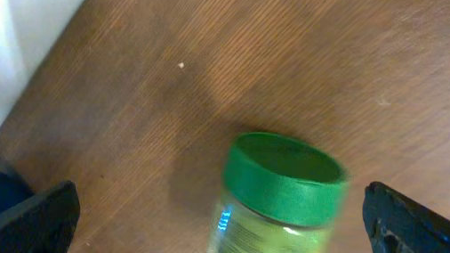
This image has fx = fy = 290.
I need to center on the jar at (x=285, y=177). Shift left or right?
right
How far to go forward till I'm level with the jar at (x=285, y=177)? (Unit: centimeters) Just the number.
4.9
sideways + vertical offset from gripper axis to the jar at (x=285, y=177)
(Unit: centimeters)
3.6 right, 3.4 down
